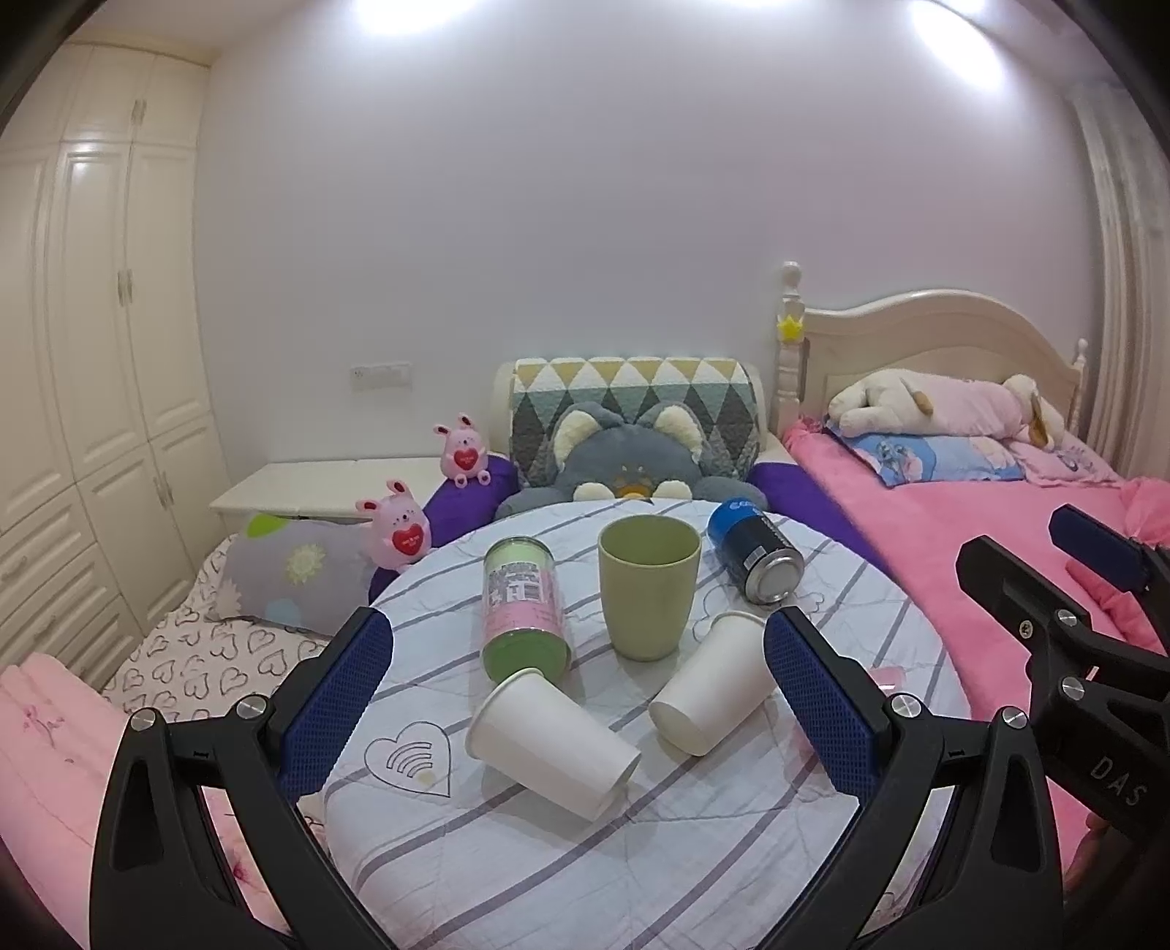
(1) i wonder if the green cup at [656, 605] is wider than 5 inches
Write 1 for yes and 0 for no.
Solution: 0
